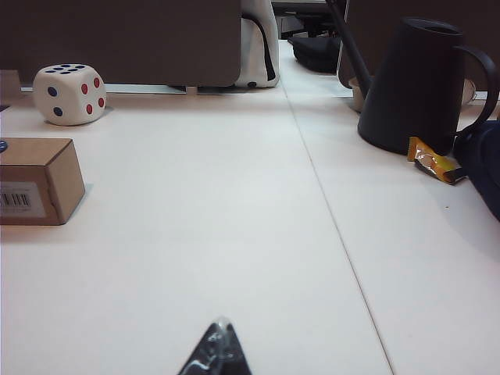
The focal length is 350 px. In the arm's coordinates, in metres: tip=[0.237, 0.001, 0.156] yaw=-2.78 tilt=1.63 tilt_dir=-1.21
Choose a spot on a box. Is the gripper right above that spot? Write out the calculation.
Box: pixel (42, 189)
Going straight down, the gripper lands: below the picture
Error right in the picture ≈ -0.196 m
Error up in the picture ≈ 0.224 m
Picture right, in the arm's axes = (cos(yaw), sin(yaw)) = (cos(-2.78), sin(-2.78)) = (-0.935, -0.354)
Picture up, in the arm's axes = (-sin(yaw), cos(yaw)) = (0.354, -0.935)
Move = error right × picture right + error up × picture up = -0.196 × (-0.935, -0.354) + 0.224 × (0.354, -0.935) = (0.263, -0.140) m
Target = tip + move = (0.237, 0.001) + (0.263, -0.140) = (0.500, -0.139) m
Distance to move = √(0.263² + (-0.140)²) = 0.298 m
Lined up (within 0.02 m)? 0.298 ≥ 0.02, so no
